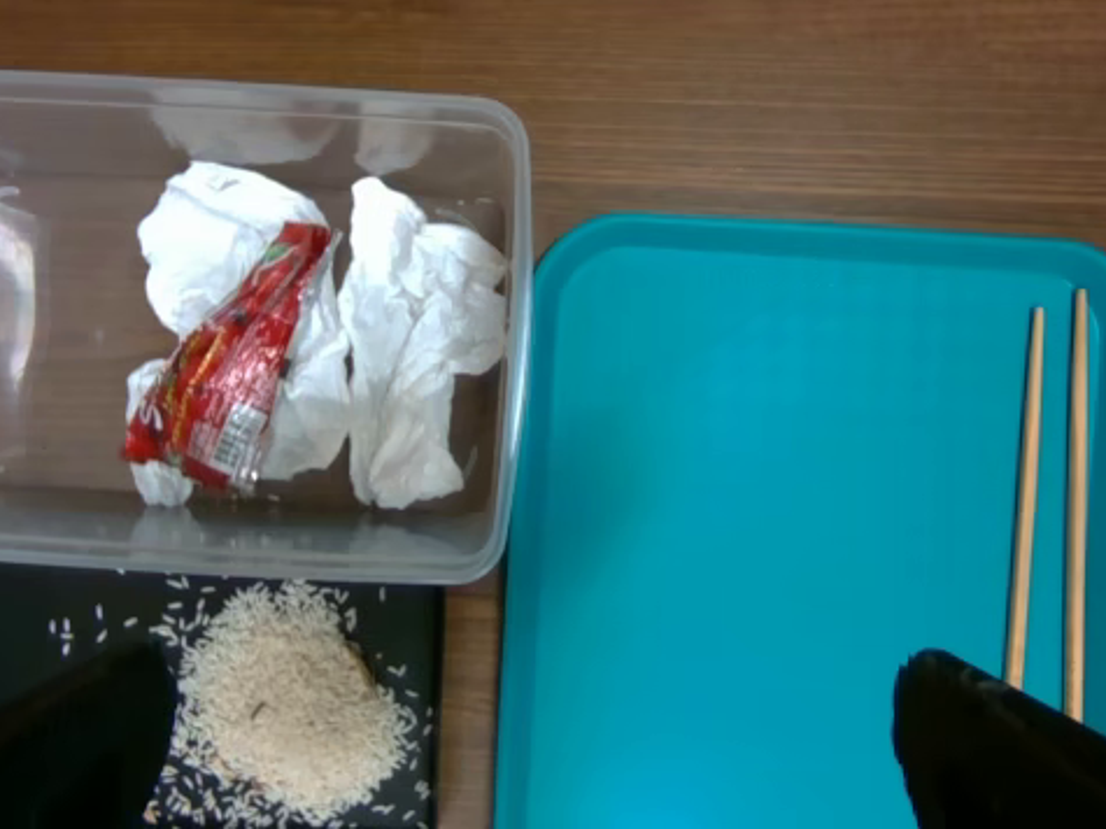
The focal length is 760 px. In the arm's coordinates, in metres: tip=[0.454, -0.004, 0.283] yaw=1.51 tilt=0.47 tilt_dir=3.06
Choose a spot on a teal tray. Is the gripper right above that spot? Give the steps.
Teal tray: at (760, 536)
Where the gripper would land: (531, 490)
Error right in the image: about 0.115 m
Error up in the image: about -0.023 m
Image right, in the arm's axes = (cos(yaw), sin(yaw)) = (cos(1.51), sin(1.51)) = (0.061, 0.998)
Image up, in the arm's axes = (-sin(yaw), cos(yaw)) = (-0.998, 0.061)
Move = error right * image right + error up * image up = 0.115 * (0.061, 0.998) + (-0.023) * (-0.998, 0.061) = (0.030, 0.113) m
Target = tip + move = (0.454, -0.004) + (0.030, 0.113) = (0.484, 0.109) m
Length of the move = sqrt(0.030^2 + 0.113^2) = 0.117 m
Lined up (within 0.02 m)? 0.117 >= 0.02, so no
